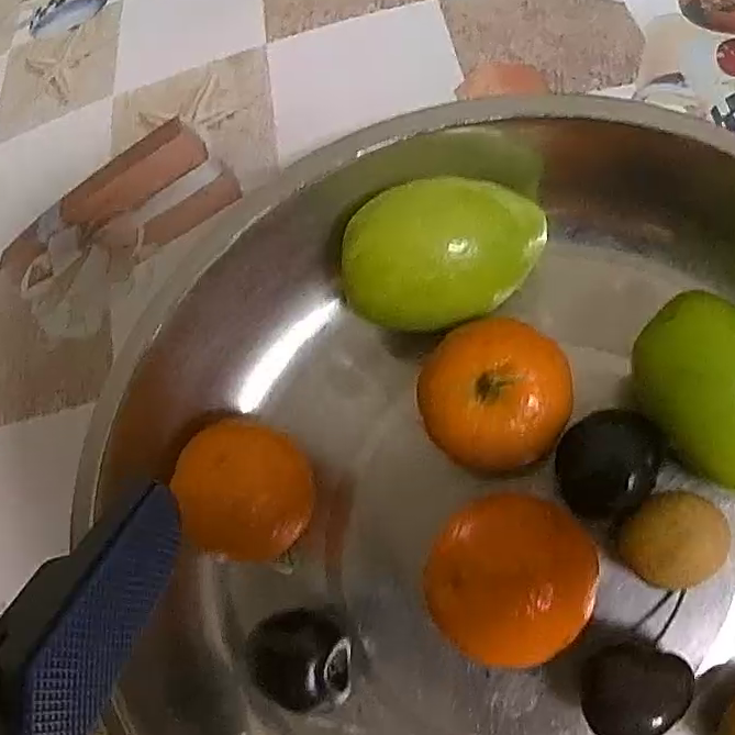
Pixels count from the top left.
If a grasp were aimed at the exact centre of this view, on which side of the gripper would the dark fruit at (608, 457) be, left or right? right
After a quarter turn to the right, which edge would the dark fruit at (608, 457) be closer to, the top or bottom? bottom
